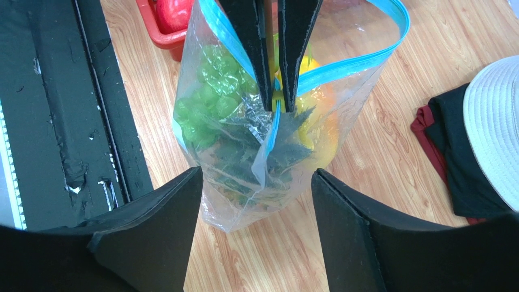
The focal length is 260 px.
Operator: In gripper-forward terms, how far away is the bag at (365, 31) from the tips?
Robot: 35.2 centimetres
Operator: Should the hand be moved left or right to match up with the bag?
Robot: right
